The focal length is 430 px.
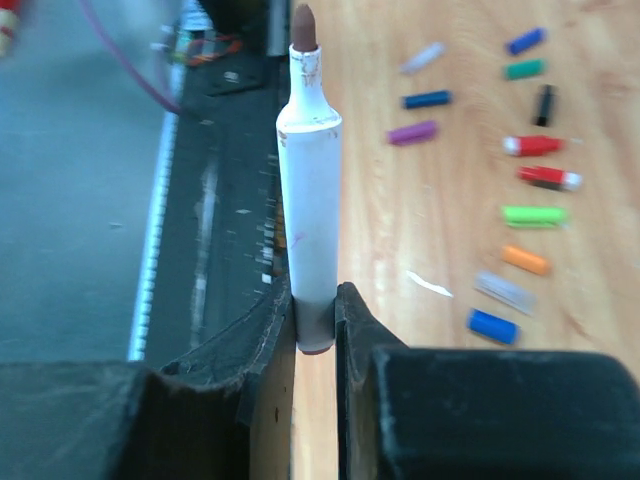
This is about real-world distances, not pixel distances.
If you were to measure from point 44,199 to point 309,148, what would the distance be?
0.504m

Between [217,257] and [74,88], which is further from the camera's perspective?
[74,88]

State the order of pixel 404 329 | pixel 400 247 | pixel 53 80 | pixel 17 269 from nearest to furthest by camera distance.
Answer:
pixel 404 329 → pixel 400 247 → pixel 17 269 → pixel 53 80

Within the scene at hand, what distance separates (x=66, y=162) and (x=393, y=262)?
0.399 metres

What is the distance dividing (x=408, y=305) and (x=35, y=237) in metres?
0.406

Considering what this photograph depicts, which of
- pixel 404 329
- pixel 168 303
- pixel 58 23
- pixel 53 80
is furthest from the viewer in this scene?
pixel 58 23

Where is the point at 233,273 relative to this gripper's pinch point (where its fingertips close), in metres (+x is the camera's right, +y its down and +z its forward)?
(-0.074, 0.012, 0.229)

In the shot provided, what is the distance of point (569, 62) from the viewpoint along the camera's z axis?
1.146 ft

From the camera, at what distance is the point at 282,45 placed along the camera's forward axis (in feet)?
1.496

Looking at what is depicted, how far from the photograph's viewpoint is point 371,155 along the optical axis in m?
0.378

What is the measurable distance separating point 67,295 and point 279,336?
1.354ft

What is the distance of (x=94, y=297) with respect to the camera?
41.6 cm

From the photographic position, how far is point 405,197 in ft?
1.159

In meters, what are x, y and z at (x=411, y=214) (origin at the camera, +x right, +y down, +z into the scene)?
(0.075, -0.021, 0.346)

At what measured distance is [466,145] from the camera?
0.352m

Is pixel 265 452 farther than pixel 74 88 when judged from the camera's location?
No

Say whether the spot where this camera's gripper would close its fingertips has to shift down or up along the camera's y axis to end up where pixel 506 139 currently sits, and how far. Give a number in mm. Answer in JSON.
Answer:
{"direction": "up", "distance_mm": 97}

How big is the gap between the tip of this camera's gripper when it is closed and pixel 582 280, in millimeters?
232

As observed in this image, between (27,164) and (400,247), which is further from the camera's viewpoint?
(27,164)

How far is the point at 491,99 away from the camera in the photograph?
0.360 m

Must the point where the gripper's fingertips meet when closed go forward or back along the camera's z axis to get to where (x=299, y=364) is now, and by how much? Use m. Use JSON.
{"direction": "forward", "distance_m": 0.184}

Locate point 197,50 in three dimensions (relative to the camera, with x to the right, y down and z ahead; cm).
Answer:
(-13.9, -21.7, 49.1)

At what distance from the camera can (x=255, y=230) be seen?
1.272 ft

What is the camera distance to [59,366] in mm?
34

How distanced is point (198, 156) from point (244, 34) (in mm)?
152

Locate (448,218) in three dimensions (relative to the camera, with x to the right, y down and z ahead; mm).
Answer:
(102, -17, 336)

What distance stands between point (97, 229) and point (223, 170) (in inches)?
5.83
